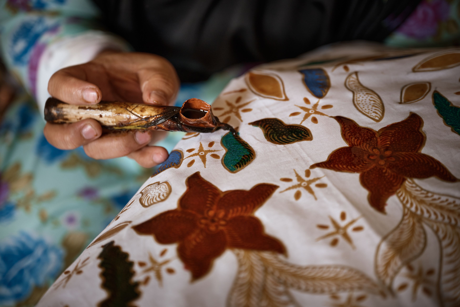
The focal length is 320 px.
how far between pixel (49, 220) and the canting batik tool at (138, 115)
Answer in mm.
Answer:
They're about 164 mm apart.
Work out whether pixel (49, 220) or the canting batik tool is the more distant one.
Answer:
Pixel (49, 220) is deeper.
Please tell me the depth of pixel (291, 148) as seen from the camera. Answer in mm.
Answer:
That's 202 mm.
